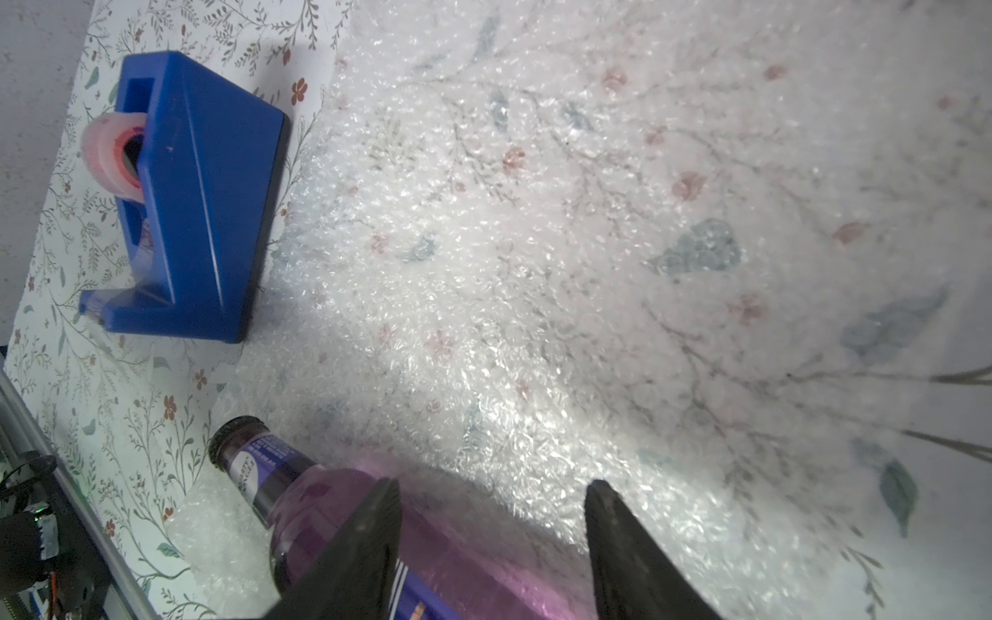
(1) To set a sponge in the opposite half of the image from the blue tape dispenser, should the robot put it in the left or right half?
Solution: Right
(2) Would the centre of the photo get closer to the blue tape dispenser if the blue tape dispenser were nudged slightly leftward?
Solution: No
